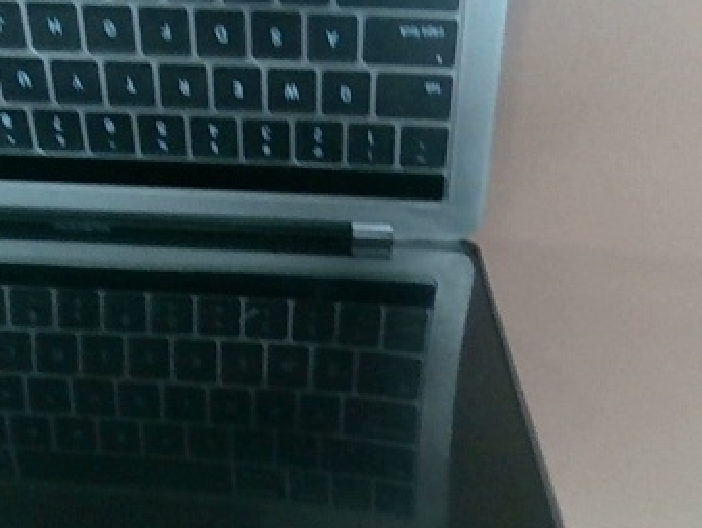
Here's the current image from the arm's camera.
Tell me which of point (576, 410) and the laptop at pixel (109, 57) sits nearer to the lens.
The laptop at pixel (109, 57).

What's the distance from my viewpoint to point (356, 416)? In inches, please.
8.2 inches.

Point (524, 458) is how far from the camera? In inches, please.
7.5 inches.

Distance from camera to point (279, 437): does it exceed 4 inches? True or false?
True.

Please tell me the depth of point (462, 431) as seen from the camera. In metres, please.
0.202 metres.

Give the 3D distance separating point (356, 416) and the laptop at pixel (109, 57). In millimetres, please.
160 millimetres.

